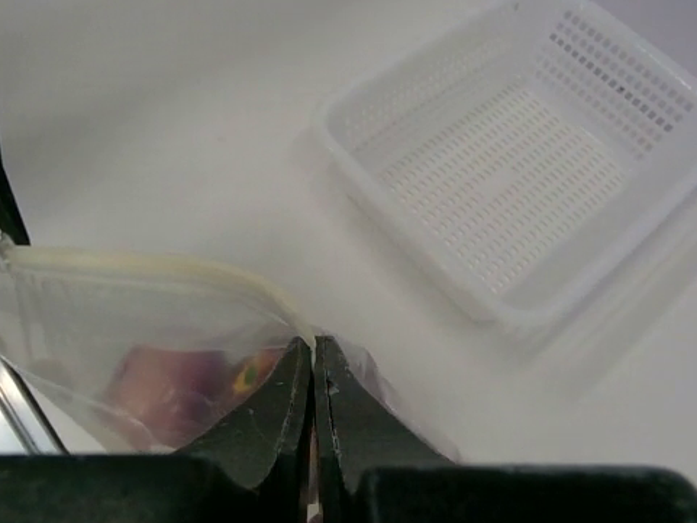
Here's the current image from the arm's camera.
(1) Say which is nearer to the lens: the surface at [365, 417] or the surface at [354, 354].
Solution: The surface at [365, 417]
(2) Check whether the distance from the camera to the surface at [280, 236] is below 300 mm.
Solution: No
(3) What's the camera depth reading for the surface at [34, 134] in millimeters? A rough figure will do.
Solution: 559 mm
